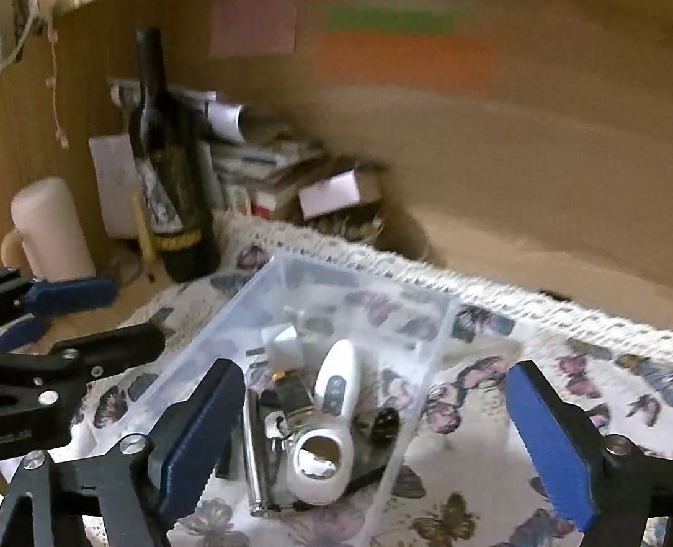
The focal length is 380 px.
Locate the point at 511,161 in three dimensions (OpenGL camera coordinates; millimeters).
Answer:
(187, 122, -371)

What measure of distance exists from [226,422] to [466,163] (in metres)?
0.384

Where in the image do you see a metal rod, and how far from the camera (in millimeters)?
(257, 459), 242 millimeters

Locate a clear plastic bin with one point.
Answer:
[433,347]

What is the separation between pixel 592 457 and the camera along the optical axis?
6.1cm

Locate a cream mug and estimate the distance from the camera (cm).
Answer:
(52, 229), 34.6 cm

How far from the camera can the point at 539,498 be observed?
211 mm

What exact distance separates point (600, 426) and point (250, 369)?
12.21 inches

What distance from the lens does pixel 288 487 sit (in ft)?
0.772

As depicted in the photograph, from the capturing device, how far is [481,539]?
194 millimetres

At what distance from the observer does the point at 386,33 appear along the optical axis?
1.169 ft

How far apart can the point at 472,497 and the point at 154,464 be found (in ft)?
0.767

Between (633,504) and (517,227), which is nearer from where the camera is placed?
(633,504)

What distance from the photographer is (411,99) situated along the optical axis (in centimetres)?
38.7

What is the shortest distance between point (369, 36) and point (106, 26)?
0.354 metres

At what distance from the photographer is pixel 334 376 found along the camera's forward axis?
11.54 inches

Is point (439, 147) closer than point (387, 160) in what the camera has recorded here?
Yes

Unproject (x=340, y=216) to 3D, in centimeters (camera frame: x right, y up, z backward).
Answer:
(0.5, 6.6, -43.8)

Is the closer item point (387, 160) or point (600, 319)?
point (600, 319)

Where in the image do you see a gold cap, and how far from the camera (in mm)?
(279, 377), 298 mm

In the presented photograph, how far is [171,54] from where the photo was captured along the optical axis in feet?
1.627

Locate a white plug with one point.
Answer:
(283, 344)

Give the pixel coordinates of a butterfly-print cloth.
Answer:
(601, 415)
